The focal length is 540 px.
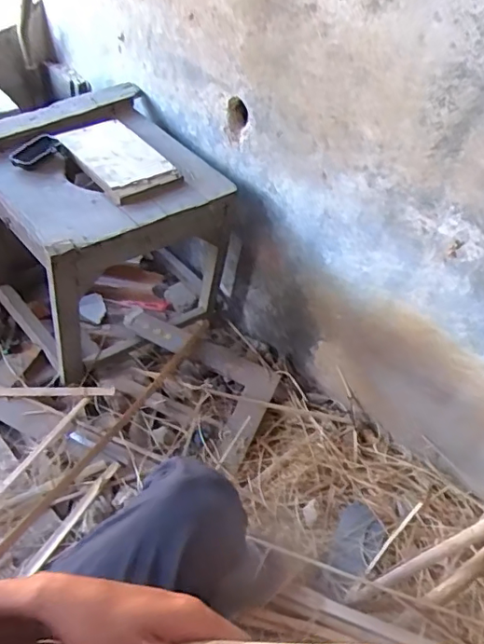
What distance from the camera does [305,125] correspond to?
3.355 ft

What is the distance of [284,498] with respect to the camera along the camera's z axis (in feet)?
3.66

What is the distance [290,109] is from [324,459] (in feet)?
2.35

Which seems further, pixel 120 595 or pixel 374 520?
pixel 374 520

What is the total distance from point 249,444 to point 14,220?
663mm

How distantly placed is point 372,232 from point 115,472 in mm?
693

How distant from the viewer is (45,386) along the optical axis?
120.2 centimetres

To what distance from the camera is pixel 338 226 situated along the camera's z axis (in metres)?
1.07

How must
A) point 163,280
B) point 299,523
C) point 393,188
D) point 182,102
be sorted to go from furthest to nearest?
point 163,280 → point 182,102 → point 299,523 → point 393,188

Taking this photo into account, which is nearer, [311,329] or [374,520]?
[374,520]

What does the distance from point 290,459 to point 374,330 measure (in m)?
0.33

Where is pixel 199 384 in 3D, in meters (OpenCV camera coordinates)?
(-0.097, 0.141, 1.220)

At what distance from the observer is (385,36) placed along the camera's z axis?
85.4 cm

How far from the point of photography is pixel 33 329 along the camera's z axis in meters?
1.31

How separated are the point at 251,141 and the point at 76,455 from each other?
0.74 metres

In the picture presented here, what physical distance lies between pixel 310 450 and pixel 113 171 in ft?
2.39

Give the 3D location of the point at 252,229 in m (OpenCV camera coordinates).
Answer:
(0.022, -0.206, 1.225)

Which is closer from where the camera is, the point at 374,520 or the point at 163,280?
the point at 374,520

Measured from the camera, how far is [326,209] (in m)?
1.07

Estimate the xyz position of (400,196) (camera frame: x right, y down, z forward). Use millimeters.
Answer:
(267, -212, 938)

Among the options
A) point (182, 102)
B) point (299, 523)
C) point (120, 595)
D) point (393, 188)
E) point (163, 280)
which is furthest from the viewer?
point (163, 280)

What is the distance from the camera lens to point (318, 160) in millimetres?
1024

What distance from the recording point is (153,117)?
1.29 m
